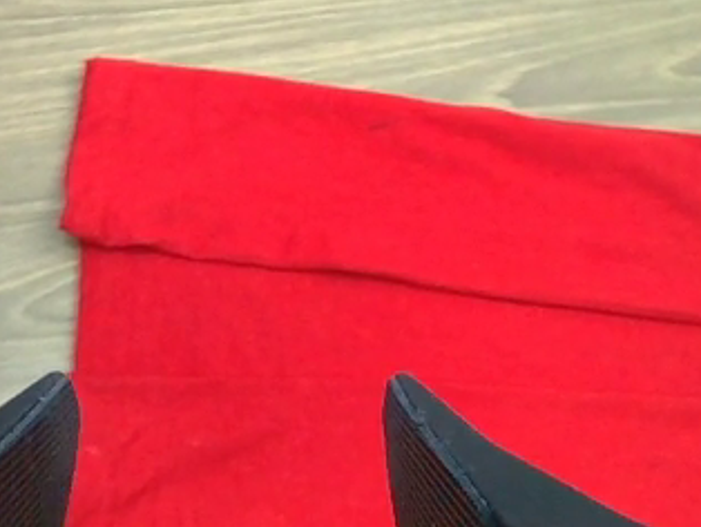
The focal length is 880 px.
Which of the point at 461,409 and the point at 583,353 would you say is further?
the point at 583,353

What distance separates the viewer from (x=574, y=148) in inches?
18.36

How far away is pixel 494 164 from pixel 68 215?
212mm

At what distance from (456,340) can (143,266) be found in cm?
14.8

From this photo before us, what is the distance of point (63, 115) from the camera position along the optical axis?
0.41 meters

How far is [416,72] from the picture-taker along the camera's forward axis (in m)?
0.47

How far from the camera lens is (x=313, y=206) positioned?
418 millimetres

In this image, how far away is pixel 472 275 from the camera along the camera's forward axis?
42.3 centimetres

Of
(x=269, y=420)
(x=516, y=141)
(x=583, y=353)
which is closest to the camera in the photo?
(x=269, y=420)

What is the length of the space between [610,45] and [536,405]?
8.68 inches

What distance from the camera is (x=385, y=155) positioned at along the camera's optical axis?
43.7 cm

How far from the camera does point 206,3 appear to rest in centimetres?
45.4

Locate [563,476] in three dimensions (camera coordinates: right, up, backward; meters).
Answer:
(0.094, -0.095, -0.398)

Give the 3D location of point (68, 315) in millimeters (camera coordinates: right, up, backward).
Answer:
(-124, -23, -373)

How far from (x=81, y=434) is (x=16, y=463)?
255mm

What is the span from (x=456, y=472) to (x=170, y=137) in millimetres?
337

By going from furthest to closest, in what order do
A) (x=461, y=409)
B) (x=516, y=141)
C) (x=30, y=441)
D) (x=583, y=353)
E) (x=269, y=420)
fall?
(x=516, y=141) → (x=583, y=353) → (x=461, y=409) → (x=269, y=420) → (x=30, y=441)

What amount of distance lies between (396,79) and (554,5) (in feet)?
0.38

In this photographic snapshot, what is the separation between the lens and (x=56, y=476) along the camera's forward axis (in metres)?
0.13

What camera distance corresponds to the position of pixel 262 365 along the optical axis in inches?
15.13

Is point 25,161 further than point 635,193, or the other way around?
point 635,193

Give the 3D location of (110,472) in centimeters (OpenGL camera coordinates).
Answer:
(-9.8, -8.5, -34.6)

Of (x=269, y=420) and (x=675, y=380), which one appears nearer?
(x=269, y=420)
